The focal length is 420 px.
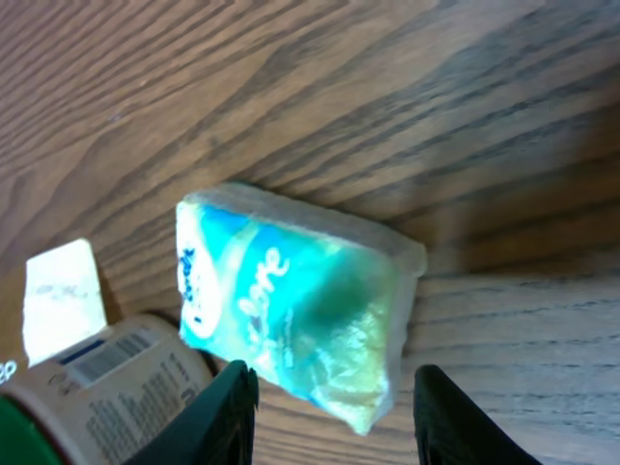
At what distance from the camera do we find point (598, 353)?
3.81 inches

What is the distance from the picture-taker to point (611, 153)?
0.273 ft

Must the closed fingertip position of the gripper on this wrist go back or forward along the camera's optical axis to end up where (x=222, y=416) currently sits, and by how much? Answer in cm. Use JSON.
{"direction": "back", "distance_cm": 2.4}

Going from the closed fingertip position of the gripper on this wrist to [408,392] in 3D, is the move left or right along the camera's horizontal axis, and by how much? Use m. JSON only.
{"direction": "right", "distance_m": 0.024}

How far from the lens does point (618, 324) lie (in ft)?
0.30

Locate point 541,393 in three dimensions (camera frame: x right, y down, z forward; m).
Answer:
(0.063, 0.044, 0.108)

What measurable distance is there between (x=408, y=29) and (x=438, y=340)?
85mm

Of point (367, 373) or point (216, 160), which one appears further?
point (216, 160)

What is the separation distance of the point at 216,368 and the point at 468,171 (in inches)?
5.36

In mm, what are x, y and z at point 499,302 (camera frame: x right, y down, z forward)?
(50, 19, 107)

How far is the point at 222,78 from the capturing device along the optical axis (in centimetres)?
13.4

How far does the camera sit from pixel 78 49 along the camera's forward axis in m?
0.17

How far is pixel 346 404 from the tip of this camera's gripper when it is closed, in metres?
0.02

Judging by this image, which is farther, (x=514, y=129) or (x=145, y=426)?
(x=145, y=426)

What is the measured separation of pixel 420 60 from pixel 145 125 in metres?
0.11

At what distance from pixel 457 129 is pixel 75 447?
14.9 cm

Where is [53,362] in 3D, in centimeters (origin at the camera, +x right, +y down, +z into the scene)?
(-9.3, 4.7, 16.0)

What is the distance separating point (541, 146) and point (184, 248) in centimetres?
10.1

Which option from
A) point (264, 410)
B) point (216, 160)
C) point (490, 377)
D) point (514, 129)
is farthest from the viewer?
point (264, 410)

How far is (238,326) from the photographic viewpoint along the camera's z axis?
4.72 inches

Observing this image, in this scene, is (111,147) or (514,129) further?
(111,147)

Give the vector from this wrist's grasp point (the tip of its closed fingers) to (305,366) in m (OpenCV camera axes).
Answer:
(-0.009, 0.001, 0.016)

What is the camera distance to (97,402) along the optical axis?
0.15m

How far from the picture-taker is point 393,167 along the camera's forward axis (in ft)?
0.37

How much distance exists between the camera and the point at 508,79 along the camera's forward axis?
0.09m

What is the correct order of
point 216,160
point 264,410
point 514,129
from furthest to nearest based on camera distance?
point 264,410 > point 216,160 > point 514,129
